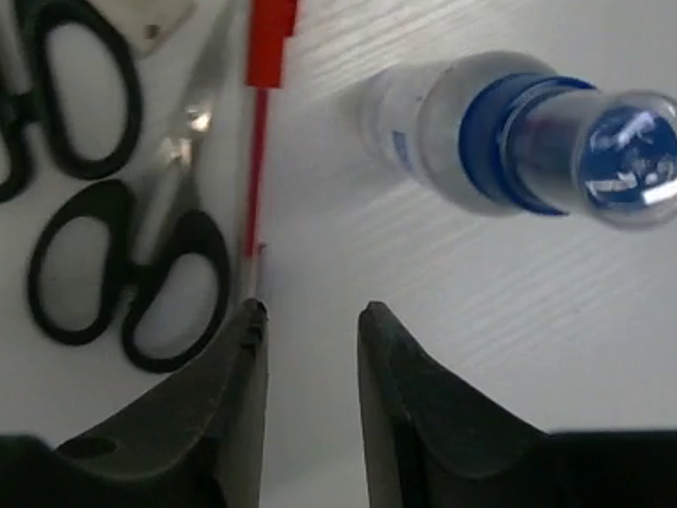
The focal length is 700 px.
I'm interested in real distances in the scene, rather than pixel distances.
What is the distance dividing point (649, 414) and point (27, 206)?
0.698 ft

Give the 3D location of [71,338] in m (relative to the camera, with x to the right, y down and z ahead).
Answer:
(-0.080, 0.025, 0.208)

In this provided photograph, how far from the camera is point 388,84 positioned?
0.178 metres

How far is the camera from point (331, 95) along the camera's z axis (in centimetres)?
20.4

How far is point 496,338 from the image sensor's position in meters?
0.230

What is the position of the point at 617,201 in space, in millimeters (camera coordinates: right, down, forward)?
(36, -7, 90)

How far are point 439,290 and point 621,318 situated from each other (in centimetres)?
6.3

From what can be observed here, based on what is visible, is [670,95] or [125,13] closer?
[125,13]

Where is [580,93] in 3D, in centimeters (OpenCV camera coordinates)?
(3.4, -2.2, 9.7)

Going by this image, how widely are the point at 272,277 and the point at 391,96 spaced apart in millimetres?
74

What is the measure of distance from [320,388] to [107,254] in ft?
0.257

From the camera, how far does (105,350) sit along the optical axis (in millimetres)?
214

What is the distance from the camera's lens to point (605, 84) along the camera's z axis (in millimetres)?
214

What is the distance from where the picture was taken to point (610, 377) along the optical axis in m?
0.238

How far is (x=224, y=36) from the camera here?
0.642 feet

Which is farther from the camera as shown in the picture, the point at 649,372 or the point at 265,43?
the point at 649,372

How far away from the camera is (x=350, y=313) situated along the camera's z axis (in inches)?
8.70

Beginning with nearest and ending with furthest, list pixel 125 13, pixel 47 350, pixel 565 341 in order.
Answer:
pixel 125 13, pixel 47 350, pixel 565 341

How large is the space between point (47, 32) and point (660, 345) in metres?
0.215

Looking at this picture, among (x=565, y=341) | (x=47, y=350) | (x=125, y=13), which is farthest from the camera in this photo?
(x=565, y=341)

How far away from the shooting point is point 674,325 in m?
0.237

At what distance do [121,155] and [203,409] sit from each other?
4.97 inches

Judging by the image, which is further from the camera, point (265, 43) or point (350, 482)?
point (350, 482)
